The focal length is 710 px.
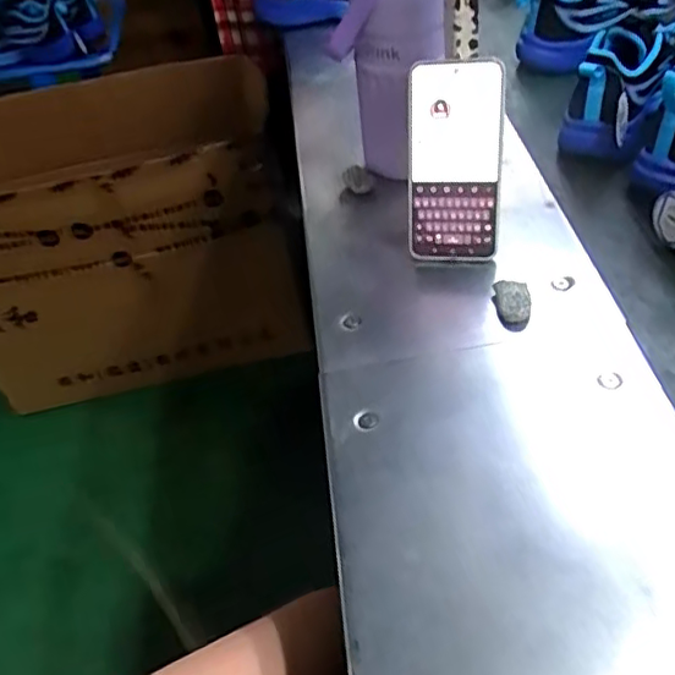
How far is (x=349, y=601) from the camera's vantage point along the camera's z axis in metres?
0.410

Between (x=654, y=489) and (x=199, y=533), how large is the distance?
1.311 m

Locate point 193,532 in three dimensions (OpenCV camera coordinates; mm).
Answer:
(-326, 442, 1599)

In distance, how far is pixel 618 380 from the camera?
0.500m

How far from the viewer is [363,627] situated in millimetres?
398

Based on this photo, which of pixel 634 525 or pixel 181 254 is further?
pixel 181 254

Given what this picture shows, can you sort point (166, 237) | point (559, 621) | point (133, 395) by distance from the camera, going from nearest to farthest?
point (559, 621) → point (166, 237) → point (133, 395)

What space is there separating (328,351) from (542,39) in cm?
55.4

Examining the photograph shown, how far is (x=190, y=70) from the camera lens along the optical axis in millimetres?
1453

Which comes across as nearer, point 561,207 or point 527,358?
point 527,358

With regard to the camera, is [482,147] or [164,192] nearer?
[482,147]

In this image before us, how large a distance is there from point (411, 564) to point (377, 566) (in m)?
0.021

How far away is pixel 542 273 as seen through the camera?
1.905 ft

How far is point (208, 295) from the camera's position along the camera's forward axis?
1419 mm

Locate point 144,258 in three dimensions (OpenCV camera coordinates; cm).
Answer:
(-36.1, -14.8, 132.2)

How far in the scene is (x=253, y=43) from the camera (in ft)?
4.787

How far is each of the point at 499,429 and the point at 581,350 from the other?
0.331 feet

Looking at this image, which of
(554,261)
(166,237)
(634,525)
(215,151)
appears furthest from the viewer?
(166,237)

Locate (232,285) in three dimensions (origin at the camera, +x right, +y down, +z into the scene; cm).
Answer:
(-21.1, -10.5, 142.3)

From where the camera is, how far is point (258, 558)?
5.274ft

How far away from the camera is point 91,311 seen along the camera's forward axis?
4.579ft

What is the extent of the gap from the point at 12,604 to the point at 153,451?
40.6 cm

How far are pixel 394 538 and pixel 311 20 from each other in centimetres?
88.3
